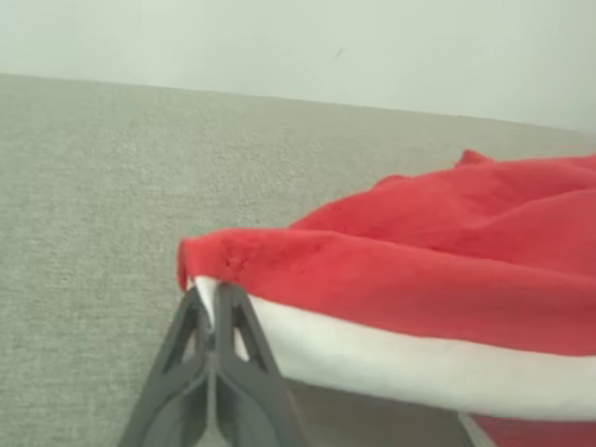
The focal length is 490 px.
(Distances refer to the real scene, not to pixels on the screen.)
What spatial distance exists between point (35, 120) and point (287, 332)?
239mm

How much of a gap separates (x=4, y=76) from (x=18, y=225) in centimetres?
19.0

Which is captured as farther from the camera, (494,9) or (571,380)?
(494,9)

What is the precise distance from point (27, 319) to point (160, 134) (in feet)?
0.534

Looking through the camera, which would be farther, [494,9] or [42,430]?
[494,9]

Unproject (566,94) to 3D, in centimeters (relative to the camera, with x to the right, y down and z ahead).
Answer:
(34.3, -16.3, 71.7)

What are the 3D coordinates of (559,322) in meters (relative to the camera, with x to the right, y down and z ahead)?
(0.074, 0.029, 0.150)

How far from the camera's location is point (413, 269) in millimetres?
133

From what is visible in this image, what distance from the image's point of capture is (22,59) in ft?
1.658

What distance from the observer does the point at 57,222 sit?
0.203 meters

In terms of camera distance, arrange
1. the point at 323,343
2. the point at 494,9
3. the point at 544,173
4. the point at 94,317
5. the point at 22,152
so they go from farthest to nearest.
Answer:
1. the point at 494,9
2. the point at 22,152
3. the point at 544,173
4. the point at 94,317
5. the point at 323,343

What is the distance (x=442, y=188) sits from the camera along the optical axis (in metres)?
0.185

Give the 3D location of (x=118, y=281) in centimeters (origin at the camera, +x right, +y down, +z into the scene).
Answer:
(-7.1, 2.3, 18.4)

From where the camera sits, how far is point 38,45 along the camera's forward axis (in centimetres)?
50.4

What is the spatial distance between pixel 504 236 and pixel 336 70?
483 mm

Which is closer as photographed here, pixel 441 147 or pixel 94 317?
pixel 94 317

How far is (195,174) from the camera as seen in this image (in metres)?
0.261

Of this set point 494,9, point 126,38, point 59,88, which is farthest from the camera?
point 494,9

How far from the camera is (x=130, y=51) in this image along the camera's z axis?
0.537m

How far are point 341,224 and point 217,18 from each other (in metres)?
0.447

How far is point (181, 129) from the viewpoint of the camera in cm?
30.6

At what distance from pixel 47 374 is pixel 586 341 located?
167mm

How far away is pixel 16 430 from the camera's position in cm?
12.8
